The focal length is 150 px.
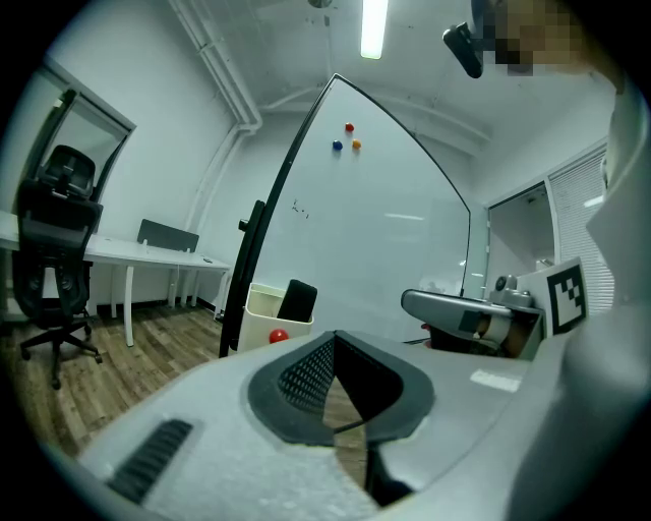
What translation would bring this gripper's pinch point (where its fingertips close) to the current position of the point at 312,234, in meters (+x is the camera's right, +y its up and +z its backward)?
(-0.044, 0.111, -0.248)

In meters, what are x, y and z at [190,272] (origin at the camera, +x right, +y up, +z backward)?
(-2.024, -0.200, -1.818)

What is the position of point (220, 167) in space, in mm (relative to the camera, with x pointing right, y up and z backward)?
(-1652, 1404, -1865)

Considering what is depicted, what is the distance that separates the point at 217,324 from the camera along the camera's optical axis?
1.694m

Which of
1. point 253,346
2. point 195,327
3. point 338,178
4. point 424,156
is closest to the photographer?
point 253,346

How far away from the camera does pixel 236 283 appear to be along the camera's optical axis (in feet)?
0.931

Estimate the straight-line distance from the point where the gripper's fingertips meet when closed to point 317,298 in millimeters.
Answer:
267

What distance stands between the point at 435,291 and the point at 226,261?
232.5 centimetres

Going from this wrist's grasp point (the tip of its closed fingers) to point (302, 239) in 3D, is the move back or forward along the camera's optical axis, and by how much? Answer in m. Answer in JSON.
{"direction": "forward", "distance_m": 0.239}

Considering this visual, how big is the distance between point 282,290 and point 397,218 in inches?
16.63

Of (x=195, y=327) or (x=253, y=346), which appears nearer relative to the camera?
(x=253, y=346)

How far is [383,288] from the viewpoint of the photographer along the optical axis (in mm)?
471

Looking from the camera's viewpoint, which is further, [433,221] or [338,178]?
[433,221]

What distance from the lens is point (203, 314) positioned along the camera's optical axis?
69.58 inches

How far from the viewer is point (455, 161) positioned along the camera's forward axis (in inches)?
69.05

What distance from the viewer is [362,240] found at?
0.422 m

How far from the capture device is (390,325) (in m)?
0.499

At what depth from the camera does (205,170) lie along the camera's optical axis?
1677 mm

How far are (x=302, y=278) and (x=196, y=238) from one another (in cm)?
238.1

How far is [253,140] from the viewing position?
6.507 ft

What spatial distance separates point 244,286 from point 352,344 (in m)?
0.281

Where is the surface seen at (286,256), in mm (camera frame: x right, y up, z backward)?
(-93, 4, -335)

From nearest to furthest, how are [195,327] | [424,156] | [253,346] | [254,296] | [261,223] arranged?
1. [253,346]
2. [254,296]
3. [261,223]
4. [424,156]
5. [195,327]

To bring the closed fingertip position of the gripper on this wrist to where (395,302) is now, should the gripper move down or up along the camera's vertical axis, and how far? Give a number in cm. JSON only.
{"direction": "down", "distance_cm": 10.1}

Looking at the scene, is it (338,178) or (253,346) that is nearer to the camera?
(253,346)

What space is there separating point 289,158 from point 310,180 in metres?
0.074

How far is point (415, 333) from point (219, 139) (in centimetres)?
304.8
